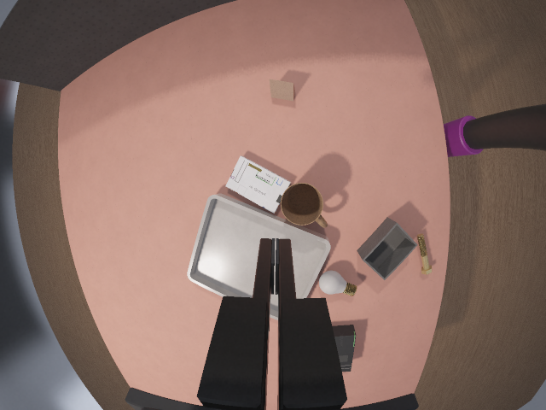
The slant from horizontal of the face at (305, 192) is 0 degrees.
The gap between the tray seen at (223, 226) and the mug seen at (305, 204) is 19mm.
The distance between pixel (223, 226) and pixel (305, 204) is 182mm.
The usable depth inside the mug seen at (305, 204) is 78mm.
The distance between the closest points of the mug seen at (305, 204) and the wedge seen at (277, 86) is 171mm.
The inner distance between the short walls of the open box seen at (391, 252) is 89mm.
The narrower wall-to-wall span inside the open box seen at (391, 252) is 62mm.
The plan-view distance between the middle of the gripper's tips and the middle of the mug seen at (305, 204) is 9mm.
